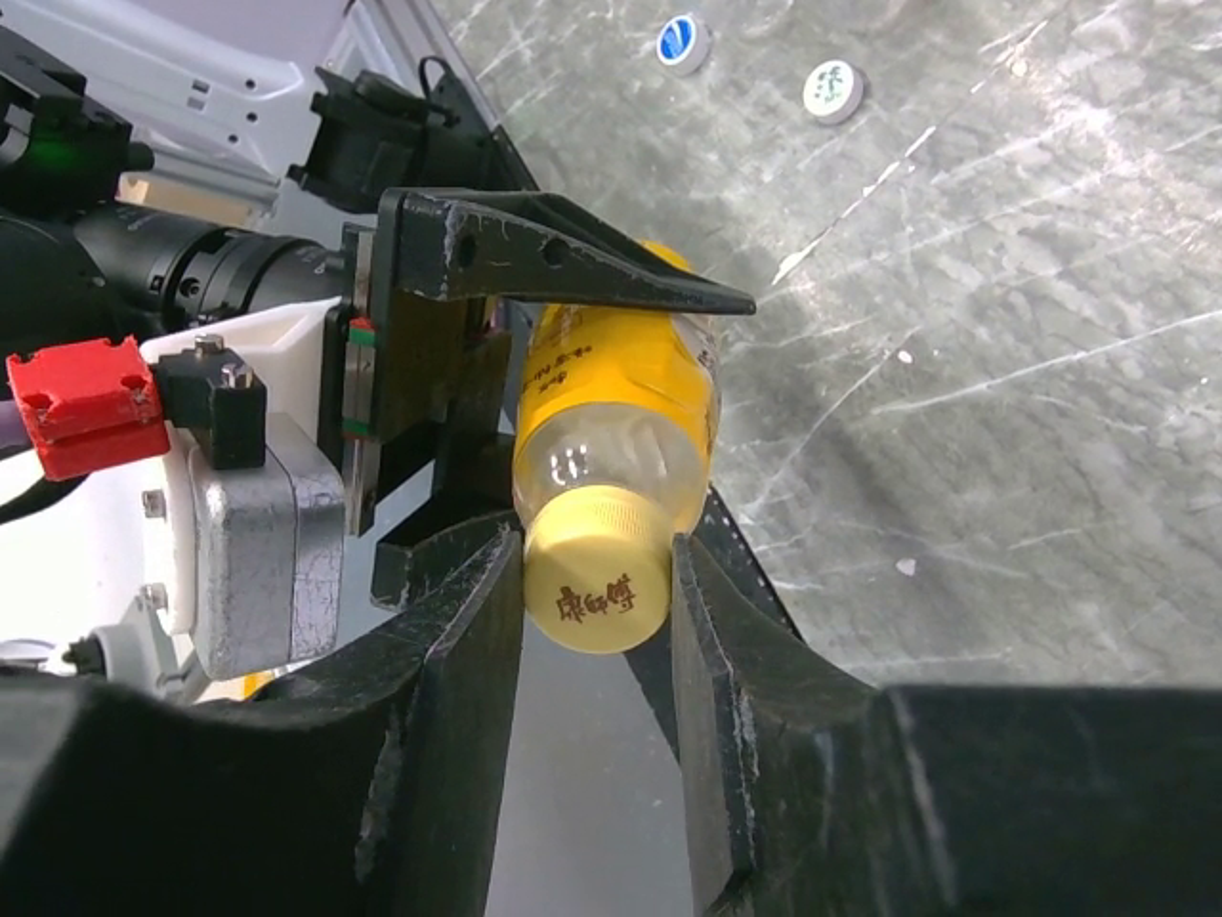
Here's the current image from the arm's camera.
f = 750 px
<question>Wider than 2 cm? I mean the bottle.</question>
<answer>yes</answer>
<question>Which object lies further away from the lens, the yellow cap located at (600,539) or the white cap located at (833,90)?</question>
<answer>the white cap</answer>
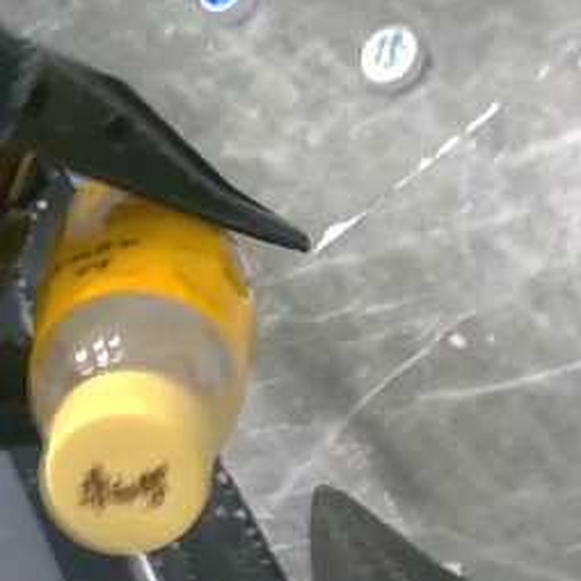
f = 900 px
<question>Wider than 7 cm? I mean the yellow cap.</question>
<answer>no</answer>
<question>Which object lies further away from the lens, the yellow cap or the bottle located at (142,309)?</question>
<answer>the bottle</answer>
